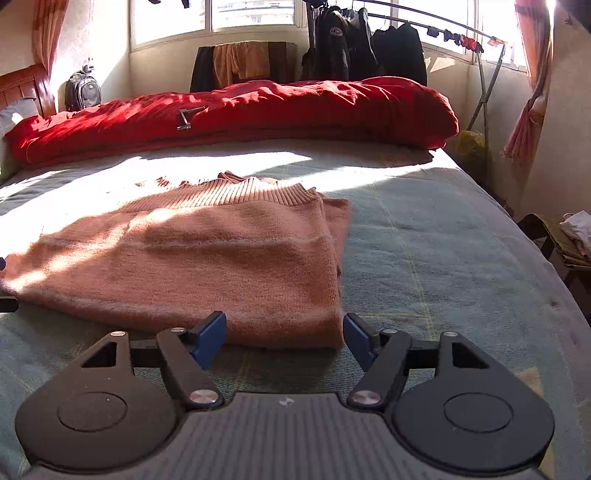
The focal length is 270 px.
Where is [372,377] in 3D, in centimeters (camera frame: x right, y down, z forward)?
(2.2, 3.2, 6.5)

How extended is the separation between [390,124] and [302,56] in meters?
1.415

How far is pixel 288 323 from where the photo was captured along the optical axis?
0.650 feet

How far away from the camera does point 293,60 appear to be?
4.980 feet

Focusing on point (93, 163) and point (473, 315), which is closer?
point (473, 315)

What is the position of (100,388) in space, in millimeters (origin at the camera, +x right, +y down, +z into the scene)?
(-46, 33, 50)

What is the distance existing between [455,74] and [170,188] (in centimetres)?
261.9

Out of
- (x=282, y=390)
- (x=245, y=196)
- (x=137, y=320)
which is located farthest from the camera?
(x=245, y=196)

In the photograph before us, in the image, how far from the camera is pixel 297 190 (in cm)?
35.8

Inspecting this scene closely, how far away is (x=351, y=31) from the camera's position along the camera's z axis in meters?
1.071

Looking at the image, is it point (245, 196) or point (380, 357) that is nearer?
point (380, 357)

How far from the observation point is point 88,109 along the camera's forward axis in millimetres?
939

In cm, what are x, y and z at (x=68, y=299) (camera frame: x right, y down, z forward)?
(-21.7, 4.5, 20.8)

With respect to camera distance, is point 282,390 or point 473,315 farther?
point 473,315

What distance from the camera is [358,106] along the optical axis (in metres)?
0.616

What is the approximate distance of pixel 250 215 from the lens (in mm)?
307

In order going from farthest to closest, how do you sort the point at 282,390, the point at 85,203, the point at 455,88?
the point at 455,88, the point at 85,203, the point at 282,390

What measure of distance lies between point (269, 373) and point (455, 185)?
0.540m

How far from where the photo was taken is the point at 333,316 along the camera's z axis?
0.196m

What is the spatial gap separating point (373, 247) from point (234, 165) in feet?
1.077

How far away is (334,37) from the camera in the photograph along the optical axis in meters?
1.057

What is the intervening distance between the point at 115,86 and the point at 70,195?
82.72 inches

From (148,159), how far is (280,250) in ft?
1.779
